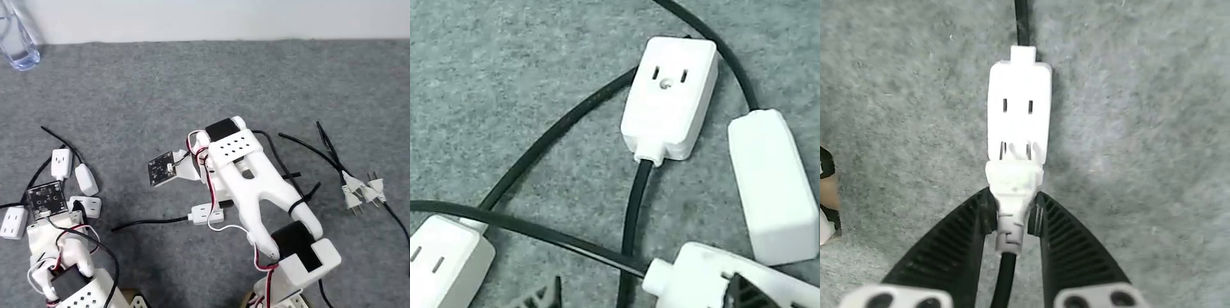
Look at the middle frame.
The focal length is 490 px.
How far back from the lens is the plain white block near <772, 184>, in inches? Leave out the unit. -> 6.2
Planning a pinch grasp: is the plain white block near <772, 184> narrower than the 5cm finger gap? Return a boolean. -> true
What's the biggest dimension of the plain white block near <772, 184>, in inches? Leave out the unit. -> 2.1
